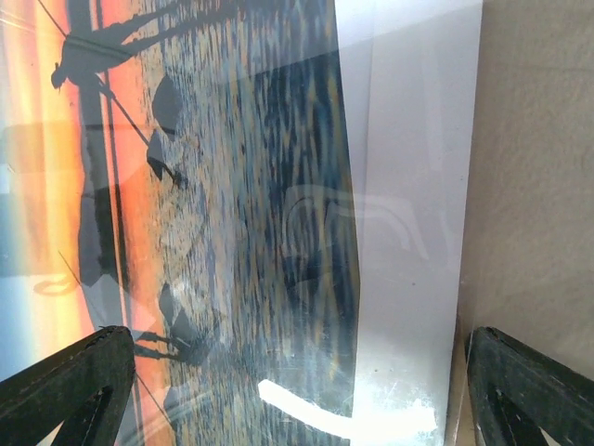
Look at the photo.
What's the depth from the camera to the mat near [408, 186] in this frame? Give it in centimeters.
9.6 cm
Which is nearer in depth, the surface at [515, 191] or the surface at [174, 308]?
The surface at [515, 191]
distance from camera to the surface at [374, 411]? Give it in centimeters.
10.4 cm
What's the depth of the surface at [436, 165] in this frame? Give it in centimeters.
9.3 cm
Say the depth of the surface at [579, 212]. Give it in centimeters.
8.2 cm
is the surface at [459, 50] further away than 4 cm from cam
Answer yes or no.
Yes
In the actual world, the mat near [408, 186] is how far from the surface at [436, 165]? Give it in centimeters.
0.9 cm
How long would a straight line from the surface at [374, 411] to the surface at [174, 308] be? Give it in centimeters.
7.8 cm
